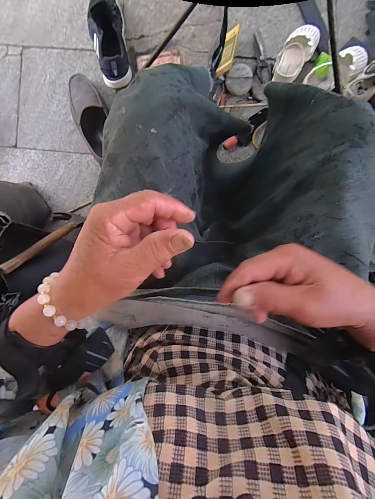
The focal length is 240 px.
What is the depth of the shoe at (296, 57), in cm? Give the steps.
Edge pixels: (312, 25), (280, 82)
Physical size across the view ≈ 17.6 cm
Size in the image = √((312 - 280)² + (82 - 25)²) = 65 px
Depth = focal length · physical size / size in the image = 240 · 17.6 / 65 = 65.0 cm
